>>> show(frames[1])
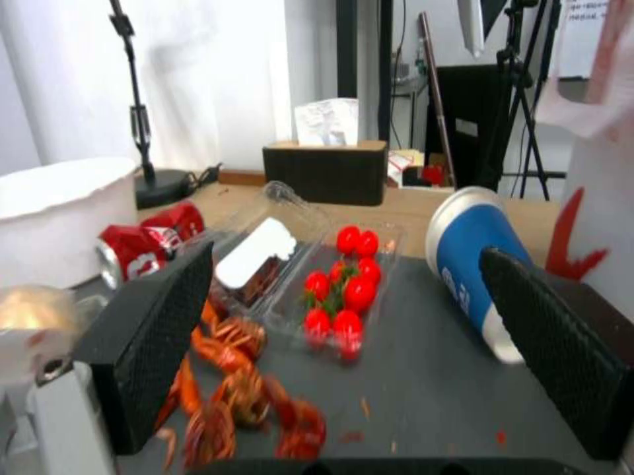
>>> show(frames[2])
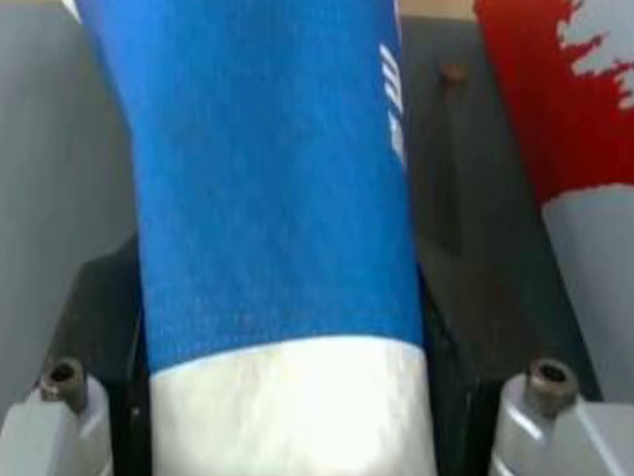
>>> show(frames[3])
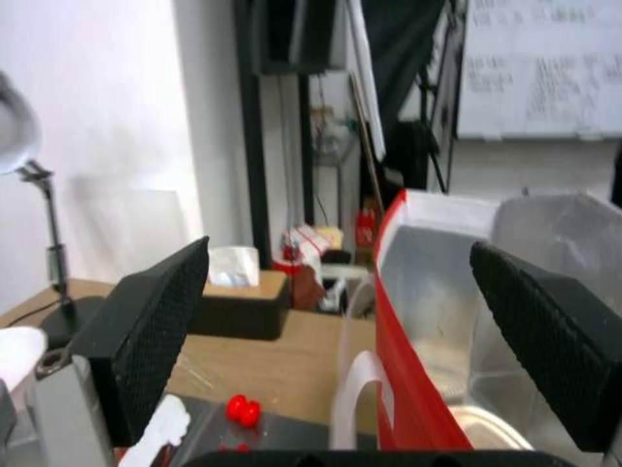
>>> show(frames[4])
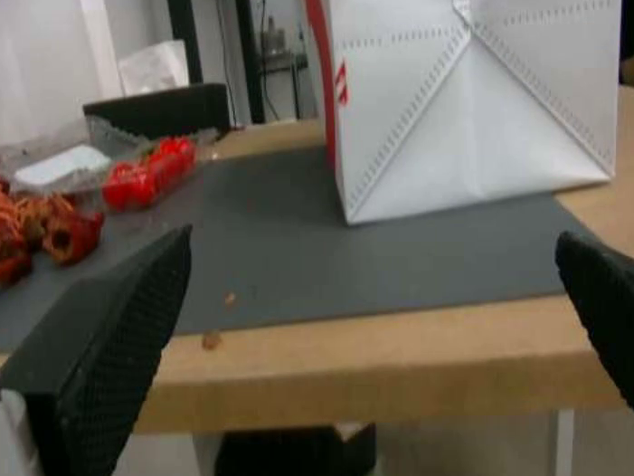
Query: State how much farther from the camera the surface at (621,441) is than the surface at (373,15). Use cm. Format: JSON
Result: {"result_cm": 86.2}
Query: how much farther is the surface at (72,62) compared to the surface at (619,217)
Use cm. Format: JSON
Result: {"result_cm": 56.6}
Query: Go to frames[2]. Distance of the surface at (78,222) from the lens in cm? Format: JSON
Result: {"result_cm": 16.5}
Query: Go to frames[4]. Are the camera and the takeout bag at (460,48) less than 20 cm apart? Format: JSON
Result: {"result": false}
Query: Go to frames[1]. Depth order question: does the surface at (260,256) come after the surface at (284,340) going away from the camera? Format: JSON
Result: {"result": true}
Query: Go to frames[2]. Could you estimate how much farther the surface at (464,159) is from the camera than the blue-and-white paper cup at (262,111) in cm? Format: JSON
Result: {"result_cm": 10.2}
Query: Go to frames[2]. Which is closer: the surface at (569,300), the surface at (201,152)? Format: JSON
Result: {"result": "surface at (201,152)"}
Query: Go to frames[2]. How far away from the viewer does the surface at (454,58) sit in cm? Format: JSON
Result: {"result_cm": 21.3}
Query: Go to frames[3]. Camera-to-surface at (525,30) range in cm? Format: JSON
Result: {"result_cm": 207.1}
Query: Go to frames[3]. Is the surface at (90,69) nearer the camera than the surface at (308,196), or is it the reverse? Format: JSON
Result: {"result": "surface at (90,69)"}
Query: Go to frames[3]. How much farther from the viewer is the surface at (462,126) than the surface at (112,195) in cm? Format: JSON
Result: {"result_cm": 152.7}
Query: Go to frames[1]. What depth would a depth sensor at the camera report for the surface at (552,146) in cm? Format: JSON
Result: {"result_cm": 240.3}
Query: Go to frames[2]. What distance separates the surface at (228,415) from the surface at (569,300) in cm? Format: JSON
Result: {"result_cm": 11.8}
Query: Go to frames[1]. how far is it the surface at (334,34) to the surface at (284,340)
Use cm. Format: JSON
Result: {"result_cm": 77.5}
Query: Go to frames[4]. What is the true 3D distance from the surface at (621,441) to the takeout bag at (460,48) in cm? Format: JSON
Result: {"result_cm": 123.2}
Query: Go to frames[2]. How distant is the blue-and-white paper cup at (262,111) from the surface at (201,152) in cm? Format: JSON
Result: {"result_cm": 1.0}
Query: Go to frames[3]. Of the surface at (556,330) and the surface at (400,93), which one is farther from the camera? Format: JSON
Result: {"result": "surface at (400,93)"}
